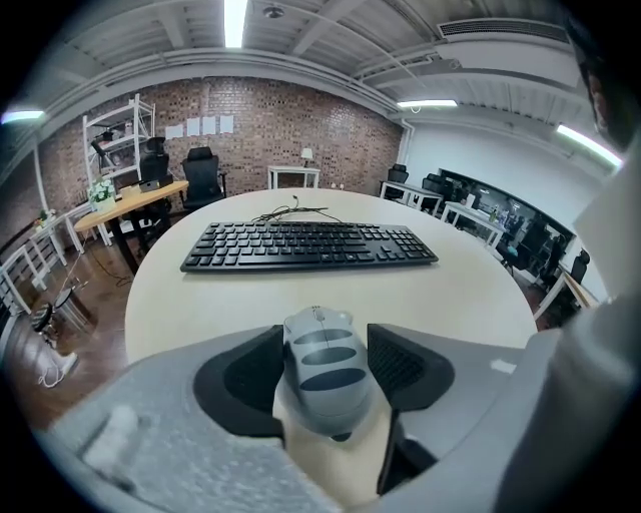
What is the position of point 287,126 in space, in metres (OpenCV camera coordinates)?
(-0.628, -2.270, 2.227)

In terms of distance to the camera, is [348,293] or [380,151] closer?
[348,293]

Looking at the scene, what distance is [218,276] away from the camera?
17.9cm

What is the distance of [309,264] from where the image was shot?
8.11 inches

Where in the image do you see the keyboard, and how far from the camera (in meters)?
[309, 244], 0.239 meters

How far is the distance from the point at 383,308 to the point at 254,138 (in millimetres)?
3046

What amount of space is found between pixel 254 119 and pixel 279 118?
1.447 ft

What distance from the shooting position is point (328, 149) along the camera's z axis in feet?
9.279

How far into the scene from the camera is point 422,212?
0.665 meters

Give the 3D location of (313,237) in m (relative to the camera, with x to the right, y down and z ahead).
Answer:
(-0.015, -0.024, 0.253)

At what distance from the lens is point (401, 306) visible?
17.2 centimetres

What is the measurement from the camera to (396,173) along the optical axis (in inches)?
124.54

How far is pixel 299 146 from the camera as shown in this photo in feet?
8.345

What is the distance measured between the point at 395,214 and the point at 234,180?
2806 millimetres

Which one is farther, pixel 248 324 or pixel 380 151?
pixel 380 151

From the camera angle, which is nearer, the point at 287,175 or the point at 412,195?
the point at 287,175

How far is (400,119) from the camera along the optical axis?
273.2cm

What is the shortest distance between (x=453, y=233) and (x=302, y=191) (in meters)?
0.675

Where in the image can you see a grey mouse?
[323, 366]
